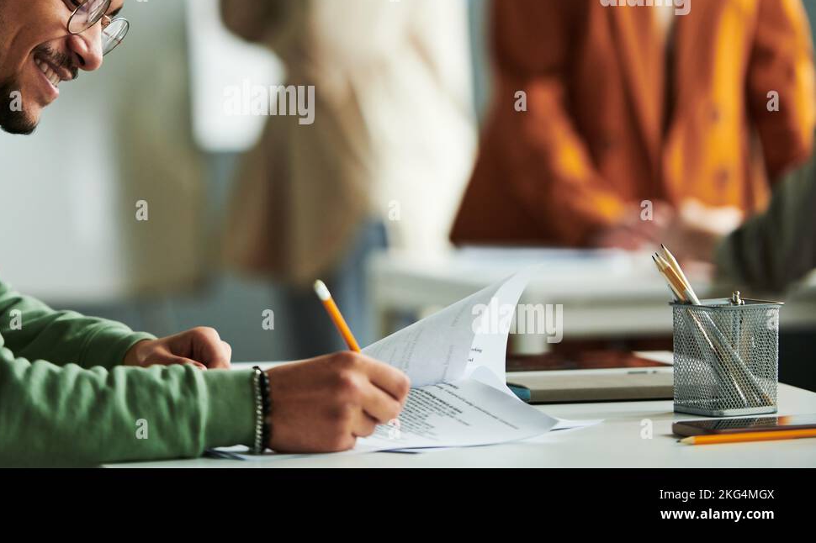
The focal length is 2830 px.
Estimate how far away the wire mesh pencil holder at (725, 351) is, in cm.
254.4
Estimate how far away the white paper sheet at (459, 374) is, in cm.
254.1
